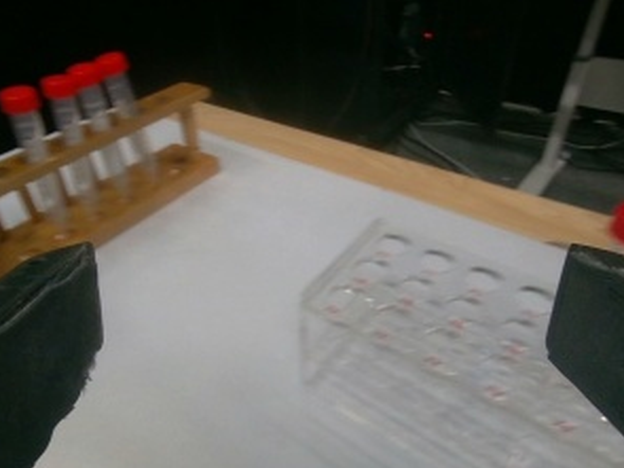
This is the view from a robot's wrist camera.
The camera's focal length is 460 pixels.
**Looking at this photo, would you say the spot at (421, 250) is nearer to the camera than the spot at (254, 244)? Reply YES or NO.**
YES.

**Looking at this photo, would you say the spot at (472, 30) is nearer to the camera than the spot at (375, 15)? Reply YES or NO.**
NO.

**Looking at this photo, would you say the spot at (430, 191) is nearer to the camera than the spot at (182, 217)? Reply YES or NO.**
NO.

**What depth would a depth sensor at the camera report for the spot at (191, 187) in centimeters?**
About 43.2 centimetres.

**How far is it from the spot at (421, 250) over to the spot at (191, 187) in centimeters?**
About 25.9 centimetres.

